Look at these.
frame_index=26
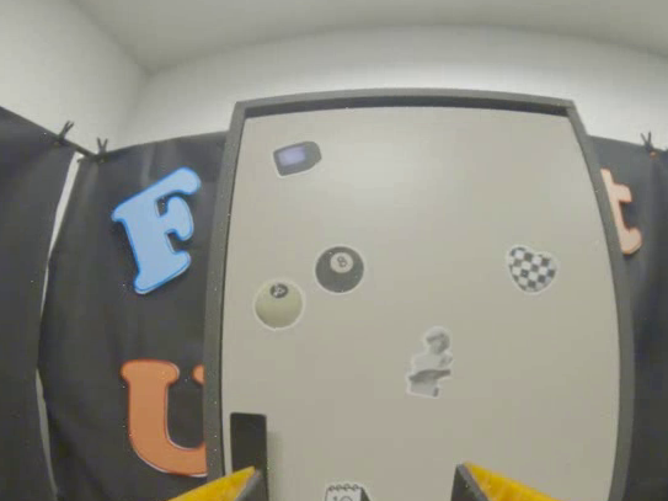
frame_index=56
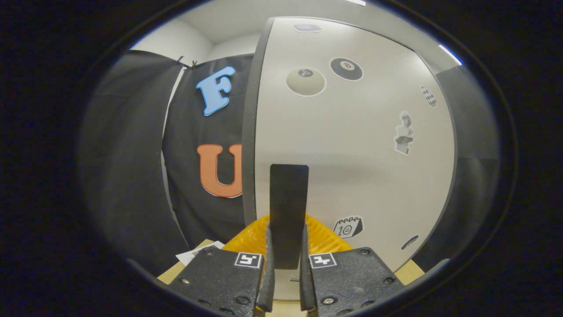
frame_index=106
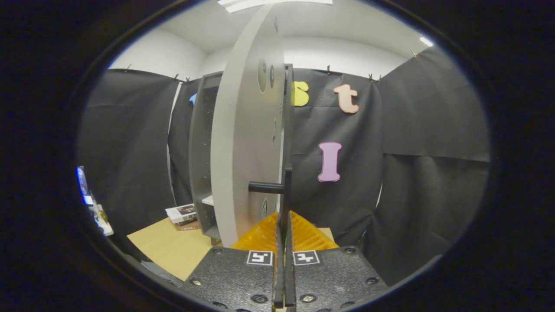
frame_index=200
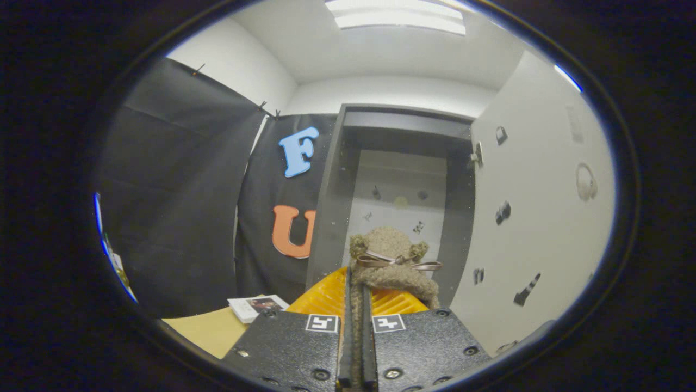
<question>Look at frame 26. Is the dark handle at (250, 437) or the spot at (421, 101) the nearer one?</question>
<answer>The dark handle at (250, 437)</answer>
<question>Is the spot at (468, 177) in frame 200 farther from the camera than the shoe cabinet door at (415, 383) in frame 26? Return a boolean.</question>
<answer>True</answer>
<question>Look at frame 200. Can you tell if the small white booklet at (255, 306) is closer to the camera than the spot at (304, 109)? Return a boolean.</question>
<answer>True</answer>
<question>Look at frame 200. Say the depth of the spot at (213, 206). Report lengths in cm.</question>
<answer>77.4 cm</answer>
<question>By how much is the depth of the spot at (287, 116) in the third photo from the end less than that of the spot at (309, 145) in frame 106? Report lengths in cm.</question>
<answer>86.6 cm</answer>
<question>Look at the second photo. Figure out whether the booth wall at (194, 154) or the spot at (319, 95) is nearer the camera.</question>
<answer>The spot at (319, 95)</answer>
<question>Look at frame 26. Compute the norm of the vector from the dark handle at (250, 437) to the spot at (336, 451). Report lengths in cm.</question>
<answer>7.3 cm</answer>
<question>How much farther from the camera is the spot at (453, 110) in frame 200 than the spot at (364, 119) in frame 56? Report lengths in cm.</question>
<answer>88.6 cm</answer>
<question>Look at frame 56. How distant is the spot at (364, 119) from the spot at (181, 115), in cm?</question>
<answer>104.1 cm</answer>
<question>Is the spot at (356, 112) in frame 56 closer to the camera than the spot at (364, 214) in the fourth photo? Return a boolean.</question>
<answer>True</answer>
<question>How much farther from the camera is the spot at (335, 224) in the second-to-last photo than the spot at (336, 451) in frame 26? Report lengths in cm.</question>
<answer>76.8 cm</answer>
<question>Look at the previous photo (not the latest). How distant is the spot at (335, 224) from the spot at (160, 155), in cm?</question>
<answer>167.2 cm</answer>
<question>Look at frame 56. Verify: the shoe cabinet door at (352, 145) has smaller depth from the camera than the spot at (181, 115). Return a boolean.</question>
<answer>True</answer>
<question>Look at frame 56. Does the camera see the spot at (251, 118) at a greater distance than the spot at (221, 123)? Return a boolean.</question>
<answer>False</answer>
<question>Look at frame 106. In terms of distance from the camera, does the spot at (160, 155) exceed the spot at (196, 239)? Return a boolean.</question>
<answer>True</answer>
